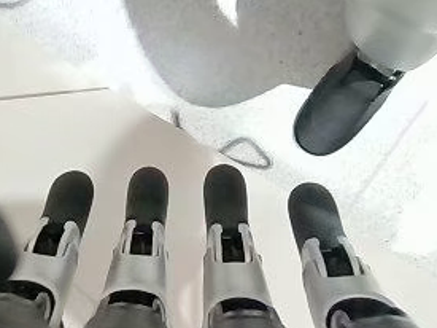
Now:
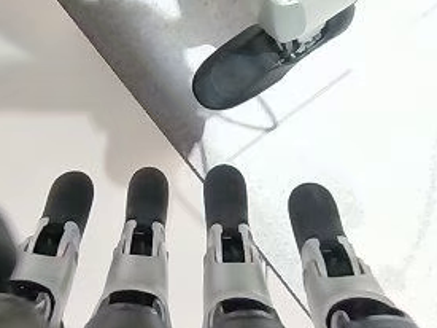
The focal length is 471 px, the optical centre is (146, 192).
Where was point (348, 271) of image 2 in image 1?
on the gripper
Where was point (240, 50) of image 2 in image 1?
[337, 86]
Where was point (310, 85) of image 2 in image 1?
[415, 97]
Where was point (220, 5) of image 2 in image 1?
[296, 58]
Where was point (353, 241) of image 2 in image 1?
out of view
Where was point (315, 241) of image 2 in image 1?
on the gripper
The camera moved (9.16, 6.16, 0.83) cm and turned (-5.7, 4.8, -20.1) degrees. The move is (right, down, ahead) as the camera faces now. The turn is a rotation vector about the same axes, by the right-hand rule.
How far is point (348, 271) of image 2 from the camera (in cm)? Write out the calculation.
Match in image 1: it moves with the camera, so can't triangulate
Estimated depth: about 9.7 cm
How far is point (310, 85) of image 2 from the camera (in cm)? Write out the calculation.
Match in image 1: (415, 97)
Lens distortion: small
Corrected for the turn = (415, 97) rotated by (5.7, -4.8, 20.1) degrees = (392, 143)
Shift in x = 392 - 310 = 82 px
Pixels from centre = 392 - 146 = 246 px
Depth = (focal length * move right - pixels from centre * move ahead) / shift = (471 * 9.16 - 246 * 0.83) / 82 = (4314.36 - 204.18) / 82 = 4110.18 / 82 = 50.1 cm
